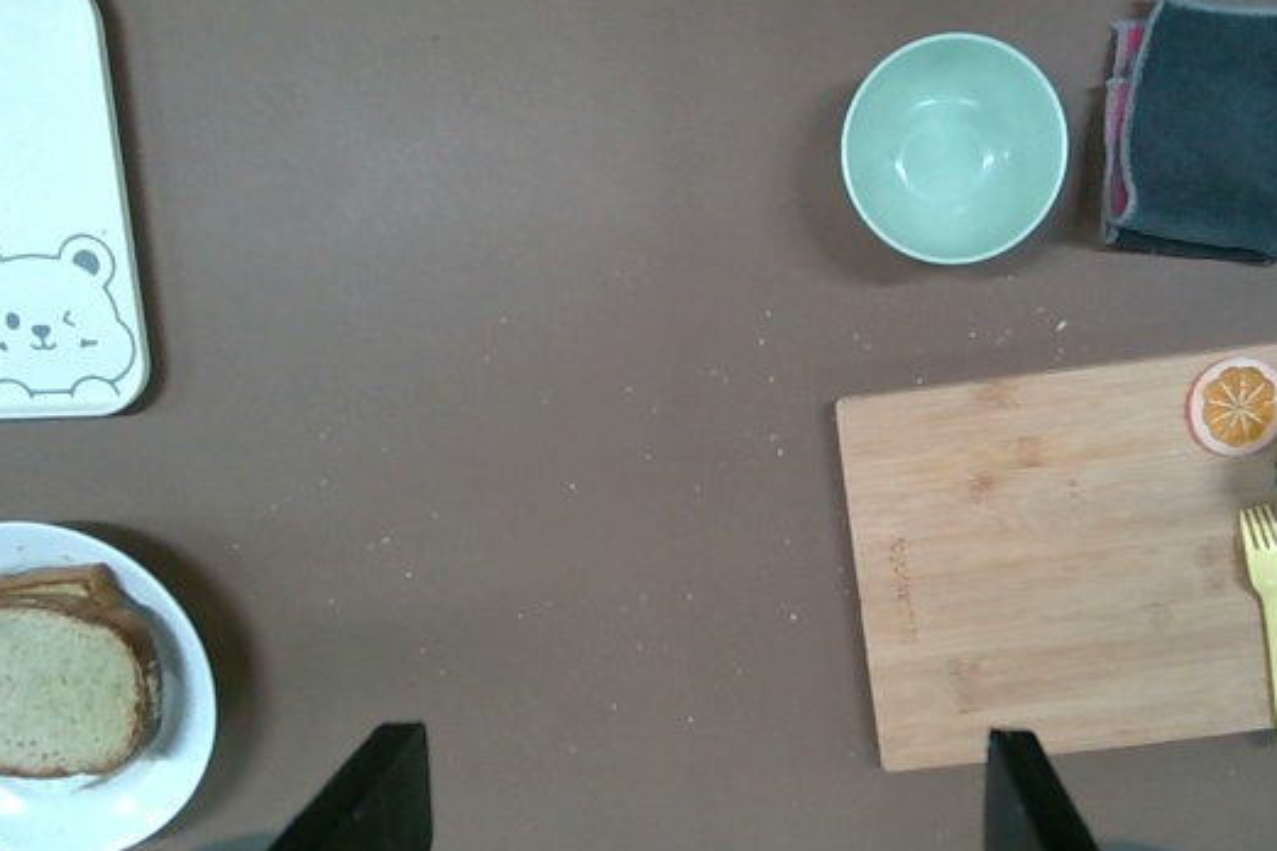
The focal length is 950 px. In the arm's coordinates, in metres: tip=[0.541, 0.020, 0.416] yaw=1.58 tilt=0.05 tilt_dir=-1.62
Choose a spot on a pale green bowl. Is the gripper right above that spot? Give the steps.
Pale green bowl: pixel (955, 123)
Going straight down, the gripper lands at: (790, 428)
Gap right in the picture ≈ 0.096 m
Gap up in the picture ≈ 0.175 m
Picture right, in the arm's axes = (cos(yaw), sin(yaw)) = (cos(1.58), sin(1.58)) = (-0.009, 1.000)
Picture up, in the arm's axes = (-sin(yaw), cos(yaw)) = (-1.000, -0.009)
Move = gap right × picture right + gap up × picture up = 0.096 × (-0.009, 1.000) + 0.175 × (-1.000, -0.009) = (-0.176, 0.094) m
New position = tip + move = (0.541, 0.020) + (-0.176, 0.094) = (0.365, 0.114) m
Length of the move = √((-0.176)² + 0.094²) = 0.200 m
Lined up (within 0.02 m)? 0.200 ≥ 0.02, so no
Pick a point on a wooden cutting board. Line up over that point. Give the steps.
Wooden cutting board: pixel (1053, 568)
Going straight down, the gripper lands at: (790, 428)
Gap right in the picture ≈ 0.158 m
Gap up in the picture ≈ -0.085 m
Picture right, in the arm's axes = (cos(yaw), sin(yaw)) = (cos(1.58), sin(1.58)) = (-0.009, 1.000)
Picture up, in the arm's axes = (-sin(yaw), cos(yaw)) = (-1.000, -0.009)
Move = gap right × picture right + gap up × picture up = 0.158 × (-0.009, 1.000) + (-0.085) × (-1.000, -0.009) = (0.084, 0.159) m
New position = tip + move = (0.541, 0.020) + (0.084, 0.159) = (0.625, 0.179) m
Length of the move = √(0.084² + 0.159²) = 0.180 m
Lined up to begin with (within 0.02 m)? 0.180 ≥ 0.02, so no
